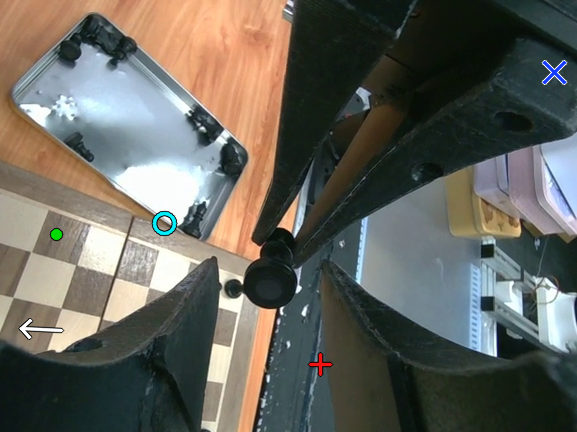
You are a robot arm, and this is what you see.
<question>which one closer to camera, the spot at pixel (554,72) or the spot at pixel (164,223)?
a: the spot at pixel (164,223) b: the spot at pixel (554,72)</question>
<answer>b</answer>
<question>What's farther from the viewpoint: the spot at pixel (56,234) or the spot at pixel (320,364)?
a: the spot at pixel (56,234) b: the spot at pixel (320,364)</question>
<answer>b</answer>
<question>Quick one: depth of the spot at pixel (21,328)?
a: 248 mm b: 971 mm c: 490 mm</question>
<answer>a</answer>
